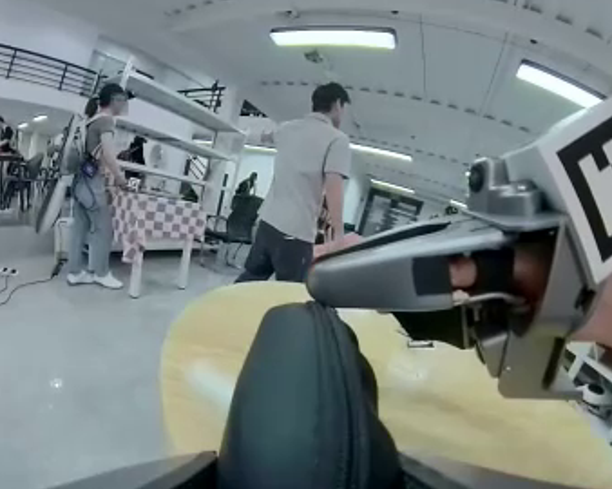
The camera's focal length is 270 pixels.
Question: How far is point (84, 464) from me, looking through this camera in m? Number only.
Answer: 0.552

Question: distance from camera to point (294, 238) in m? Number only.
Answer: 1.415

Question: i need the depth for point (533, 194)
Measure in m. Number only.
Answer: 0.117

